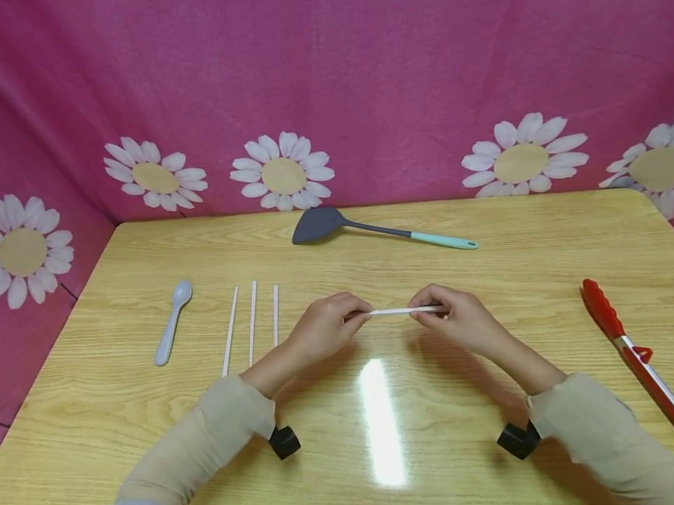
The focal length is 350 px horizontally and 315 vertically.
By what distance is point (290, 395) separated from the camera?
466 millimetres

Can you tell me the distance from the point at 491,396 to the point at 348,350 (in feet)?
0.602

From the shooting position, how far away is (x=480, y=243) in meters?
0.609

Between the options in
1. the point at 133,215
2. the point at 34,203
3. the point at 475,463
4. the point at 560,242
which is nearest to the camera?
the point at 475,463

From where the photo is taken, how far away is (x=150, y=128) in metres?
0.504

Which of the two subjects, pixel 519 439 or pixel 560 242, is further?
pixel 560 242

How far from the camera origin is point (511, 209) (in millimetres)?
655

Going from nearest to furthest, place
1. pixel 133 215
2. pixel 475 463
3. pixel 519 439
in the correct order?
pixel 519 439
pixel 475 463
pixel 133 215

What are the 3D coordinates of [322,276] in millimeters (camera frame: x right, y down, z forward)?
(-25, 45, 586)

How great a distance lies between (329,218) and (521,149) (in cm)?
33.3

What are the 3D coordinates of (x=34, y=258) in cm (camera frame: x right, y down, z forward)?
(-45.5, 1.0, 48.3)

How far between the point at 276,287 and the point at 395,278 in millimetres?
192

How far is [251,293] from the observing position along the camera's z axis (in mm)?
573

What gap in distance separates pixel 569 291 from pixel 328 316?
1.239 feet

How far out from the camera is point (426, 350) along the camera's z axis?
0.501 meters

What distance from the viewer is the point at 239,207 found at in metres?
0.681

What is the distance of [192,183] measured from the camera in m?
0.609

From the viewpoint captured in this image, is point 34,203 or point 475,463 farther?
point 34,203

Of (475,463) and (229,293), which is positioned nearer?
(475,463)

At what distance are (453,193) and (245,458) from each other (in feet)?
1.874

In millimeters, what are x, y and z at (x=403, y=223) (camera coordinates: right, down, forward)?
(118, -58, 650)

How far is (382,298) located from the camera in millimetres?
552

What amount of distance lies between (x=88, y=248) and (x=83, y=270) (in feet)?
0.149
